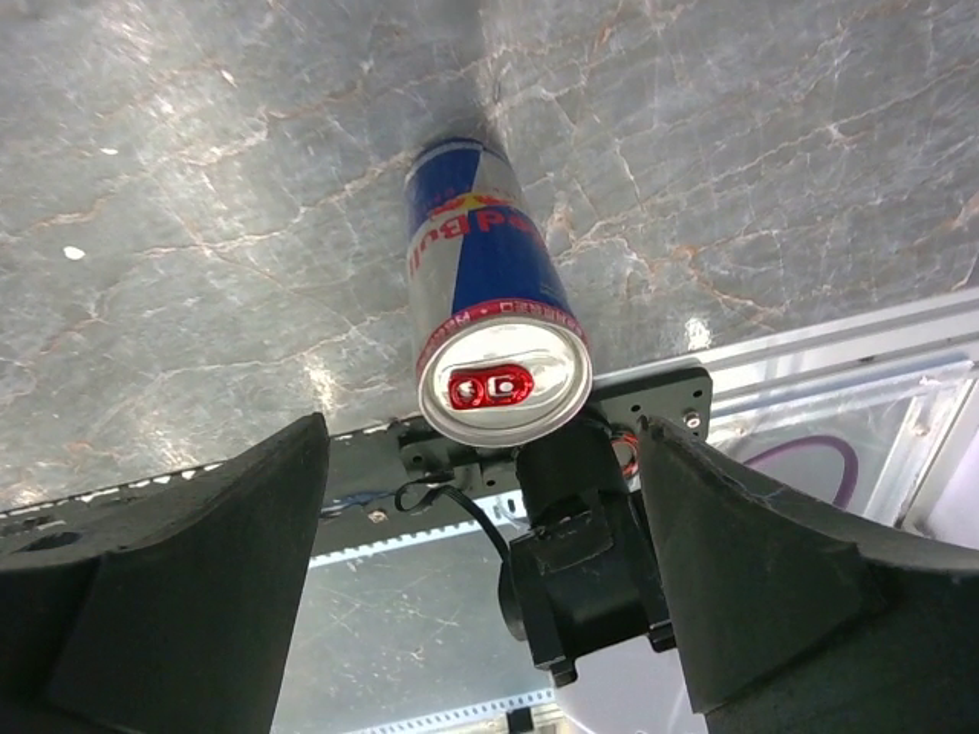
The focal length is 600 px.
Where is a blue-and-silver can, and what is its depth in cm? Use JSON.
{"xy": [500, 347], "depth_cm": 16.6}
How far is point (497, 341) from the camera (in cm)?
16.4
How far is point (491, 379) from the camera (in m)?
0.172
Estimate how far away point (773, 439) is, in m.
0.433
